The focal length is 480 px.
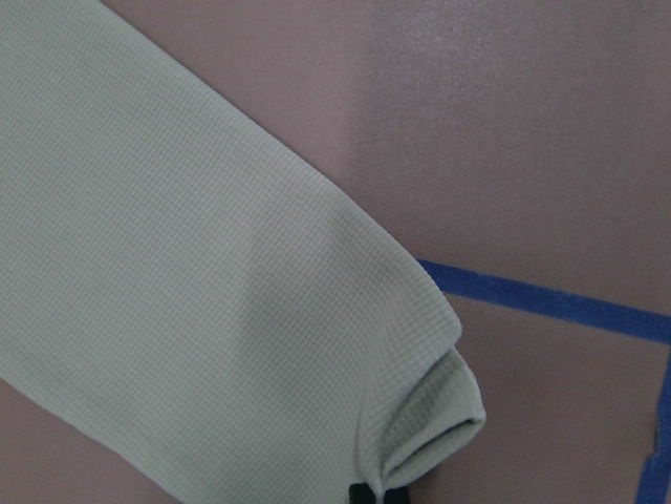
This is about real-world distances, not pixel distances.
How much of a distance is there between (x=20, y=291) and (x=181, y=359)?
0.235 ft

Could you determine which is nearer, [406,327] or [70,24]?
[406,327]

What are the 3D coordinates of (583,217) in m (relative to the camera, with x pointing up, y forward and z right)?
(0.012, 0.176, 0.090)

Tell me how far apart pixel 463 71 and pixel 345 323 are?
10.3 centimetres

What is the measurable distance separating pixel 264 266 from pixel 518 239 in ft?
0.308

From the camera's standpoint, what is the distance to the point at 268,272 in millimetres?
180

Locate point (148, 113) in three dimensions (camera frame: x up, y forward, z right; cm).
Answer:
(5.3, 18.8, -7.3)

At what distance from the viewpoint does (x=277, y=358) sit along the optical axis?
178mm

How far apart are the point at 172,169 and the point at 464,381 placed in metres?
0.131

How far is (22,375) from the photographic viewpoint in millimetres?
191

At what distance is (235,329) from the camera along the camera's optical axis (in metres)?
0.181

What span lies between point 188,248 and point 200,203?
0.018m

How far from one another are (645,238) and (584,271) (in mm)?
24

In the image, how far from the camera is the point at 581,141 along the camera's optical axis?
177 mm

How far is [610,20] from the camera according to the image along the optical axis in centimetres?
17.7

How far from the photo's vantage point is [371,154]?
0.600ft

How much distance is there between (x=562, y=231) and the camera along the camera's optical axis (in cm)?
17.6

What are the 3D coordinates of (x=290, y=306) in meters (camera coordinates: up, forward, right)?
(-0.021, 0.179, -0.017)

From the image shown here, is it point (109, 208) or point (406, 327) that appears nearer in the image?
point (406, 327)

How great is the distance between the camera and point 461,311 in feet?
0.587
